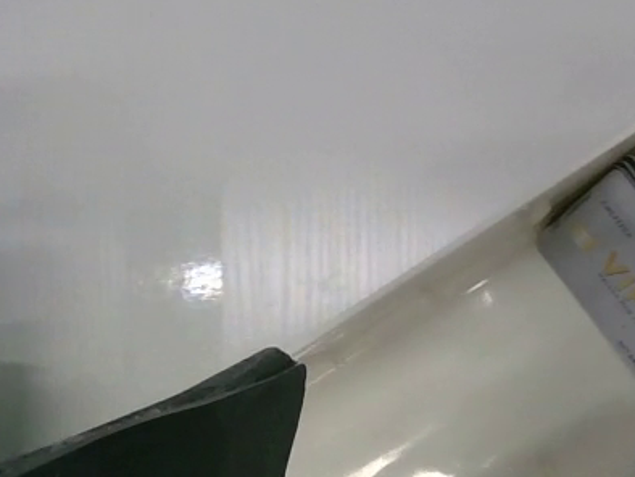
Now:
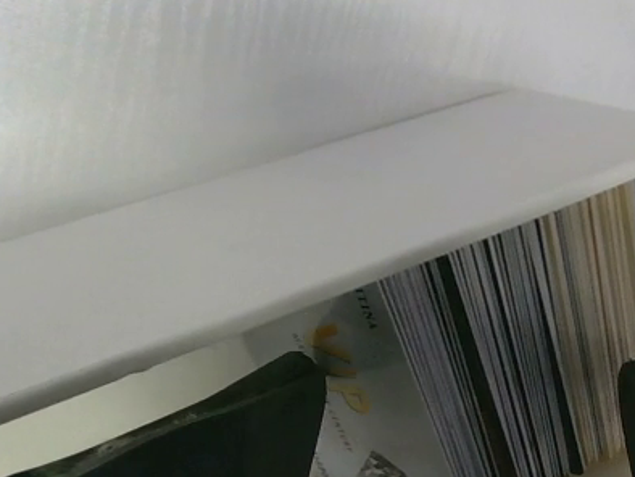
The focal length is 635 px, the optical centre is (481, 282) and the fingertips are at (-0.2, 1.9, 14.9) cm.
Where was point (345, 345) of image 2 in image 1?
[619, 258]
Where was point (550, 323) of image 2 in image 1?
out of view
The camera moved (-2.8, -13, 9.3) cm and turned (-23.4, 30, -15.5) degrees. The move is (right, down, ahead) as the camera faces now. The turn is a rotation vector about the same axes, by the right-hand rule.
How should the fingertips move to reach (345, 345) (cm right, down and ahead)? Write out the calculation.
In image 1: (619, 258)
Lens distortion: small
Corrected for the turn = (619, 258) rotated by (23.4, -30, 15.5) degrees = (316, -34)
Disparity in y = -34 - 345 = -379 px
Pixels from centre = -34 - 282 = -316 px
Depth = (focal length × move down - pixels from centre × move ahead) / disparity = (635 × (-13) - (-316) × 9.3) / (-379) = (-8255 - (-2938.8)) / (-379) = -5316.2 / (-379) = 14.0 cm
Right of the camera = (x - centre x) × depth / focal length = (345 - 481) × 14.0 / 635 = -3.0 cm
Down from the camera = (y - centre y) × depth / focal length = (345 - 282) × 14.0 / 635 = 1.4 cm
Offset = (right, down, depth) - fingertips = (-3.0, 1.4, 14.0) - (-0.2, 1.9, 14.9) = (-2.8, -0.5, -0.9) cm
Would closing now pinch that exact spot? maybe
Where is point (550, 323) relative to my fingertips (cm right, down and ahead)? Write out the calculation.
In image 1: out of view, so can't triangulate
Depth by eye ≈ 14.2 cm
Right of the camera = (x - centre x) × depth / focal length = (550 - 481) × 14.2 / 635 = 1.5 cm
Down from the camera = (y - centre y) × depth / focal length = (323 - 282) × 14.2 / 635 = 0.9 cm
Offset = (right, down, depth) - fingertips = (1.5, 0.9, 14.2) - (-0.2, 1.9, 14.9) = (1.7, -1.0, -0.7) cm
Would closing now pinch that exact spot? maybe
